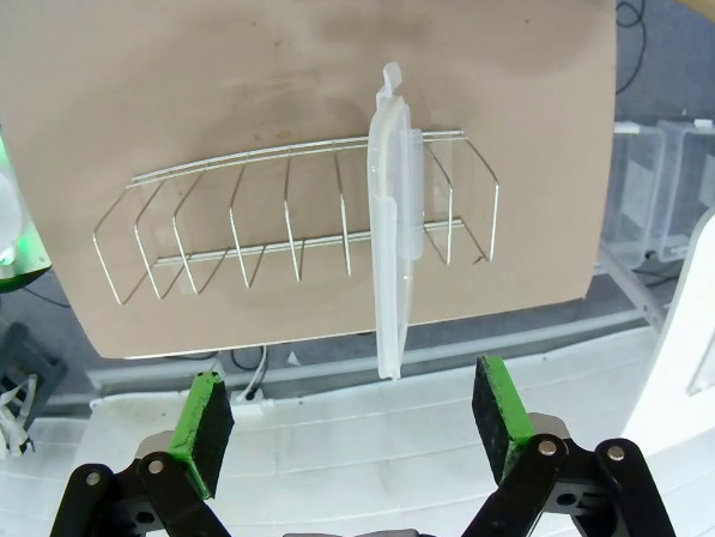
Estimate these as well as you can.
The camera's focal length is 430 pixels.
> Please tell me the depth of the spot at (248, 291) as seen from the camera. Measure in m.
Somewhere near 0.431 m.
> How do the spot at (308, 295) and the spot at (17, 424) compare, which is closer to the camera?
the spot at (308, 295)
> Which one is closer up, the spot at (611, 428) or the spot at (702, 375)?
The closer one is the spot at (702, 375).
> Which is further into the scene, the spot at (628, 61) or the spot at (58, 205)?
Farther: the spot at (628, 61)
